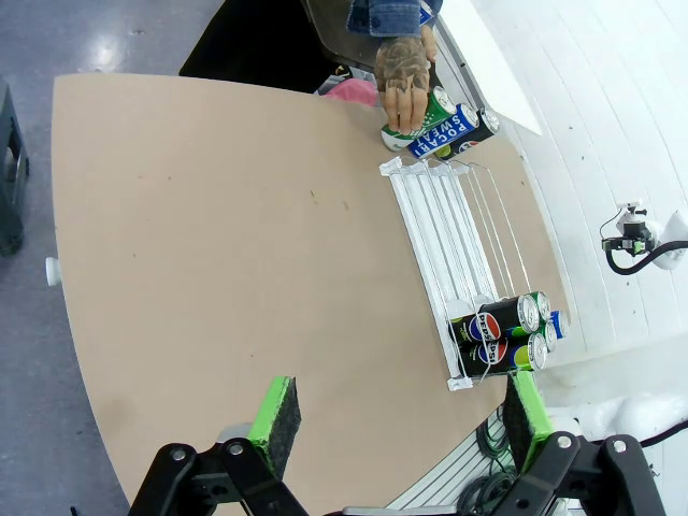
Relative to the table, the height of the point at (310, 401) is 0 centimetres.
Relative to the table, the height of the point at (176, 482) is 27 centimetres.
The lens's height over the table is 37 centimetres.
